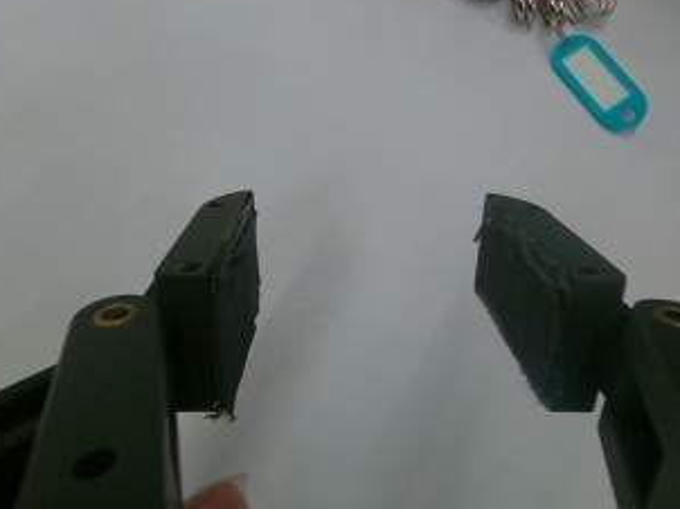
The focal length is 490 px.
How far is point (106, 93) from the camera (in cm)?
16.5
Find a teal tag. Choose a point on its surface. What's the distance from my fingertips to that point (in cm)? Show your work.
Where the fingertips would meet: at (359, 217), depth ≈ 10.8 cm
Teal tag: at (602, 86), depth ≈ 20.4 cm
Forward = object depth - fingertip depth = 20.4 - 10.8 = 9.6 cm
Right of the fingertips ≈ 10.6 cm
Down from the fingertips ≈ -5.9 cm
Total distance = sqrt(forward^2 + right^2 + down^2) = sqrt(9.6^2 + 10.6^2 + (-5.9)^2) = 15.5 cm
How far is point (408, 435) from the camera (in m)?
0.15
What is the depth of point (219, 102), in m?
0.17
